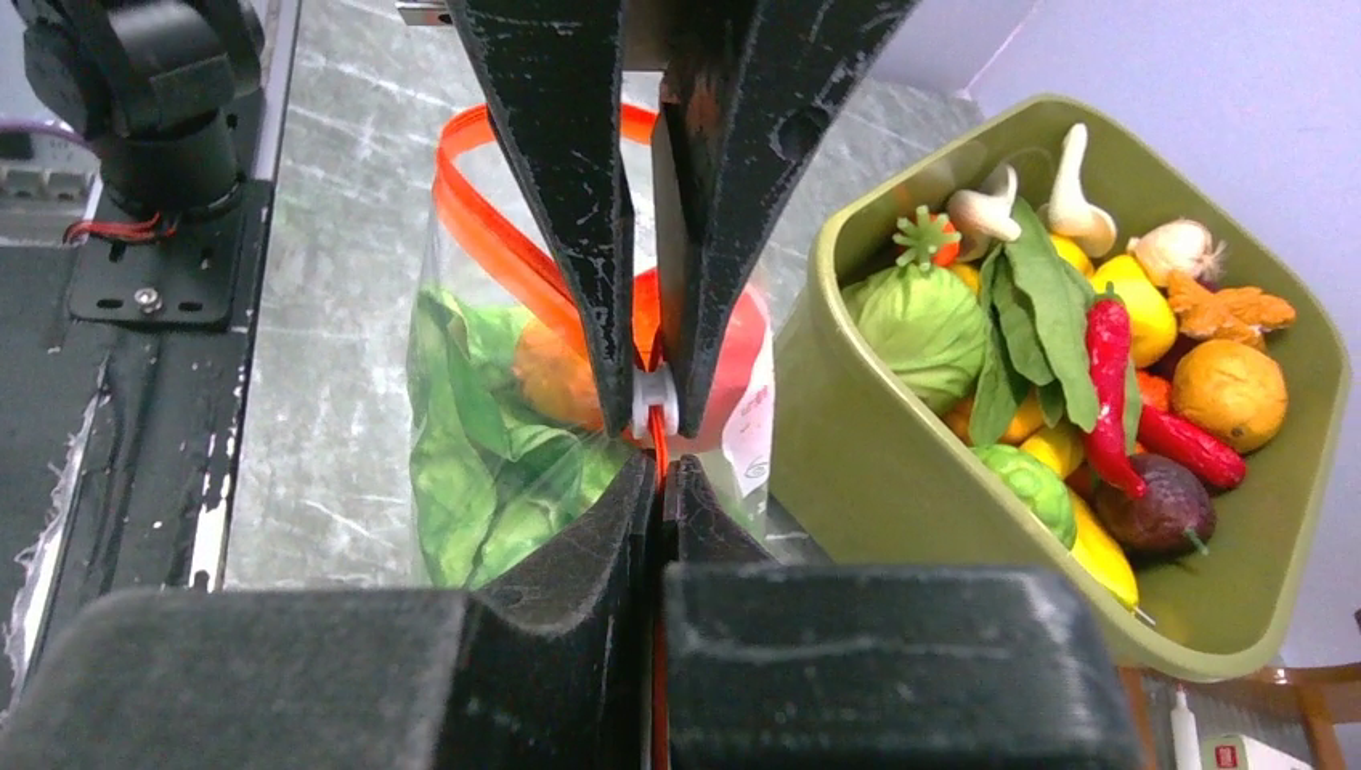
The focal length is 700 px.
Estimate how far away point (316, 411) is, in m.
0.379
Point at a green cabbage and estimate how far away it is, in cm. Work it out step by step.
Pixel: (914, 308)
Endpoints: (880, 271), (975, 382)
Size in the image = sqrt((975 - 880)**2 + (382 - 271)**2) = 146 px
Real size ~ 8.8 cm
Distance = focal length * real size / size in the image = 700 * 8.8 / 146 = 42.2 cm
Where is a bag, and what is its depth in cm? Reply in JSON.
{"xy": [517, 461], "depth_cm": 16.7}
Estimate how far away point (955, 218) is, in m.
0.502
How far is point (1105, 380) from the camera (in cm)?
43.1
